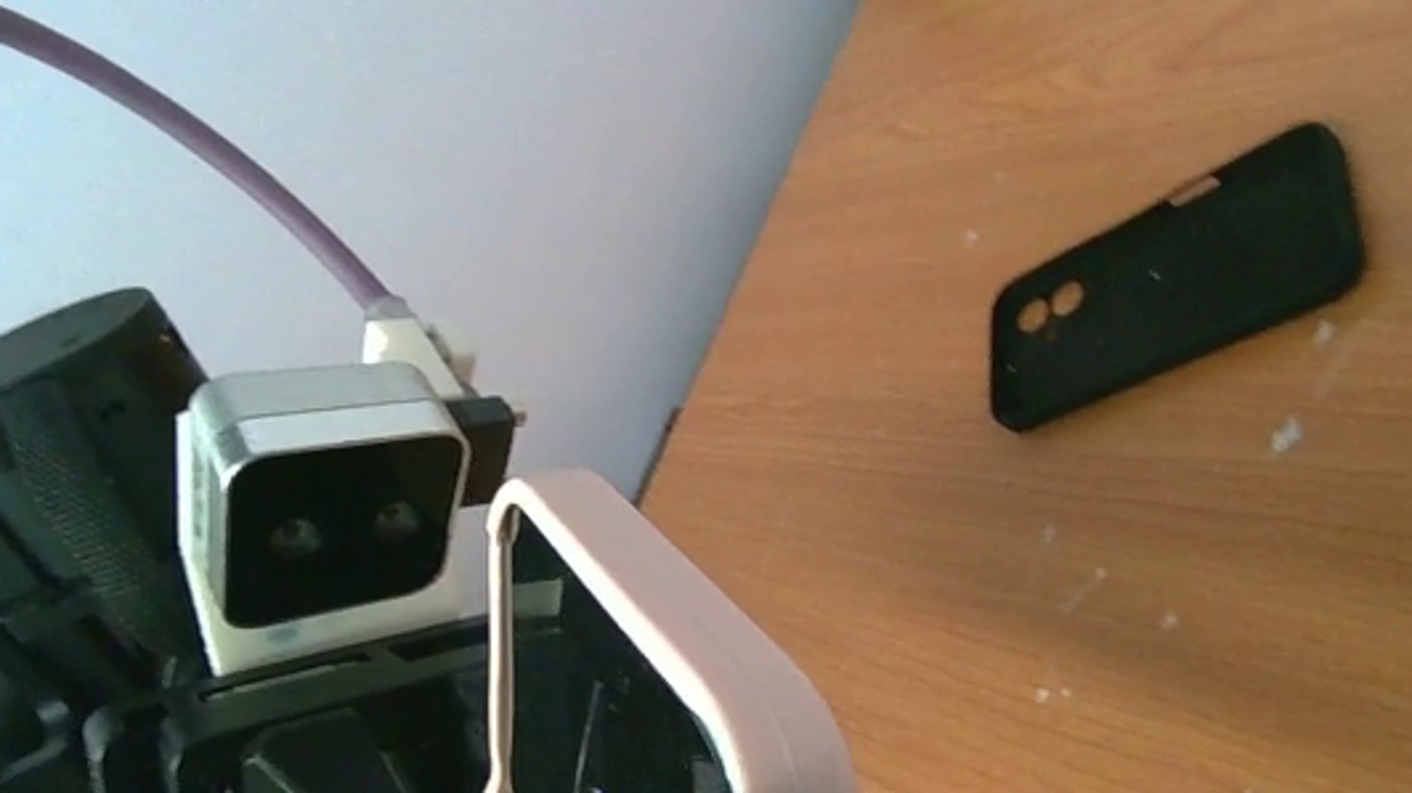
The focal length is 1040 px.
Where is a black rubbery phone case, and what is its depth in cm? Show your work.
Pixel: (1254, 245)
Opposite edges: (991, 374), (1352, 194)
Size in pixels = √((1352 − 991)² + (374 − 194)²) = 403 px
Actual size ≈ 15.3 cm
Depth = focal length × actual size / size in pixels = 1040 × 15.3 / 403 = 39.5 cm
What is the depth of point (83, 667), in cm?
25.9
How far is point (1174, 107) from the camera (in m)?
0.438
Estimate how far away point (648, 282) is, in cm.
75.2
